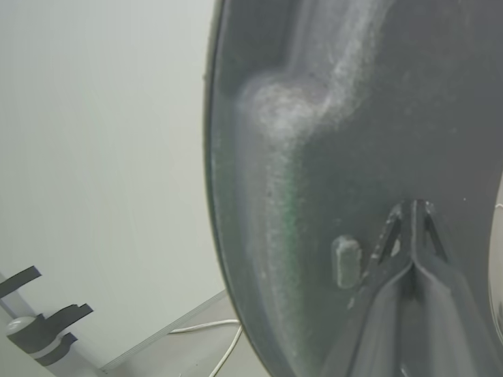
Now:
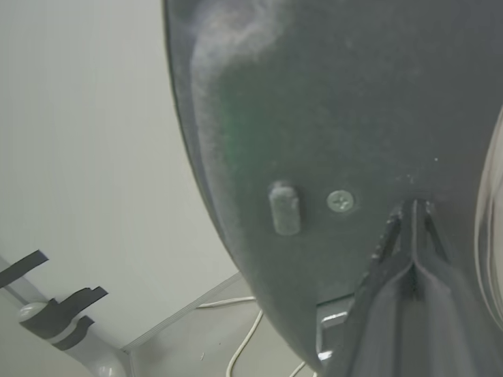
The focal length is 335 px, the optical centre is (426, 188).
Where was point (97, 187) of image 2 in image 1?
[92, 207]
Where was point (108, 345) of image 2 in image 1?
[88, 363]
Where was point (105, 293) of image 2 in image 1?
[90, 310]
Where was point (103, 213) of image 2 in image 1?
[95, 231]
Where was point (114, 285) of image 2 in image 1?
[98, 303]
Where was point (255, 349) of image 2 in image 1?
[232, 367]
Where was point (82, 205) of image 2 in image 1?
[77, 224]
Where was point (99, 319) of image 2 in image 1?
[82, 337]
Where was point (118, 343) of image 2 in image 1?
[98, 362]
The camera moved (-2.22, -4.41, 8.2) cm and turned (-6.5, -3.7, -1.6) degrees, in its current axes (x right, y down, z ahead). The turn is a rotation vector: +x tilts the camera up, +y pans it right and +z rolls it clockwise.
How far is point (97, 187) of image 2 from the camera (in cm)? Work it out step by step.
Same point in image 1: (92, 207)
Lens distortion: too large to triangulate
Depth ≈ 49.2 cm
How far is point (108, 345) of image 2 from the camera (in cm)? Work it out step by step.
Same point in image 1: (88, 363)
Lens distortion: too large to triangulate
Depth ≈ 56.5 cm
